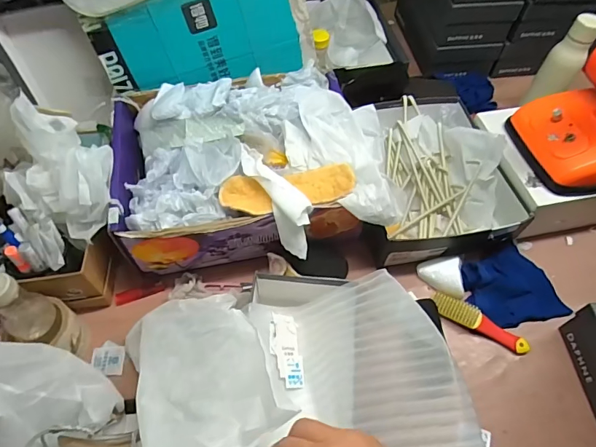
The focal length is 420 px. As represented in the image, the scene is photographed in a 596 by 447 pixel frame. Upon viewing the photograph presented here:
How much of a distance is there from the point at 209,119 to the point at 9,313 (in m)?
0.399

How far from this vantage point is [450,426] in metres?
0.478

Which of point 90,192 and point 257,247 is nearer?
point 90,192

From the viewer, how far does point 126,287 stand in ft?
2.353

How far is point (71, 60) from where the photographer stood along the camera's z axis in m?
0.771

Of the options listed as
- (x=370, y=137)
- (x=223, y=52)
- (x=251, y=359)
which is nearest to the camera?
(x=251, y=359)

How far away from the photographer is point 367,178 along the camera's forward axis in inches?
25.03

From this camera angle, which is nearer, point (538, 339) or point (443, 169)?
point (538, 339)

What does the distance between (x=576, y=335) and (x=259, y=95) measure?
2.072ft

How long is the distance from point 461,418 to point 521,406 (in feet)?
0.612

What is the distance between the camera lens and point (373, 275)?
1.996 feet

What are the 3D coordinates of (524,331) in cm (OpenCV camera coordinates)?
(38.2, 18.2, 70.6)

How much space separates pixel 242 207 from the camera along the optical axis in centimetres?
63.0

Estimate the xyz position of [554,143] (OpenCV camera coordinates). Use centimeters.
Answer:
(41.2, -12.9, 67.3)

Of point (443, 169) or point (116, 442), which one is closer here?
point (116, 442)

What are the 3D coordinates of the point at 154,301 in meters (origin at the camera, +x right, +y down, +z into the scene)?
(-0.241, 0.131, 0.703)

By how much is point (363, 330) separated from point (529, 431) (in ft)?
0.891

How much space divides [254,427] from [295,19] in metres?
0.641

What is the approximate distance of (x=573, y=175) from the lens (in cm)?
67.5

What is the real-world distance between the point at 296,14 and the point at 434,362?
597mm

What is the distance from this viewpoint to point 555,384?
62.5 cm

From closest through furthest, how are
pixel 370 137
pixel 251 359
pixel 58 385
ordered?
pixel 251 359
pixel 58 385
pixel 370 137

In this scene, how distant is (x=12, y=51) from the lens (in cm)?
70.7
